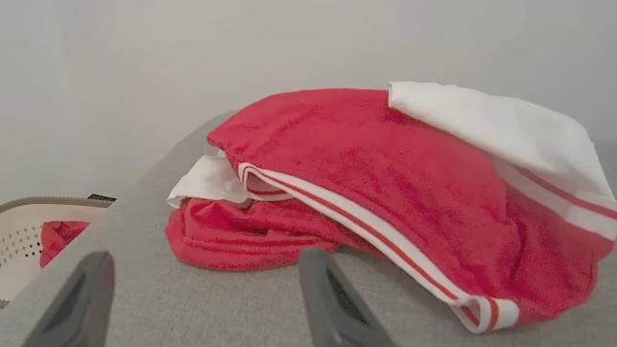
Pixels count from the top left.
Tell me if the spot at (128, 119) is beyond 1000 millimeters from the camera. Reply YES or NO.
NO.
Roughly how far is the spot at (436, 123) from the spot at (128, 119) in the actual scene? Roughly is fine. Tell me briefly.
As the crow flies, the spot at (436, 123) to the spot at (128, 119) is 658 millimeters.
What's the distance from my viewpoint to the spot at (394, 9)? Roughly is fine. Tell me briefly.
From where the picture was taken, the spot at (394, 9) is about 628 millimeters away.
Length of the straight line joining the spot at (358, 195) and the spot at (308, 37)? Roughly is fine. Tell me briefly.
The spot at (308, 37) lies at a distance from the spot at (358, 195) of about 432 millimeters.
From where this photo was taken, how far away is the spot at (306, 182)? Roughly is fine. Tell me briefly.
The camera is separated from the spot at (306, 182) by 293 millimeters.
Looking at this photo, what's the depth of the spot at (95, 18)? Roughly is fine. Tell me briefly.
From where the picture was taken, the spot at (95, 18) is about 716 millimeters away.
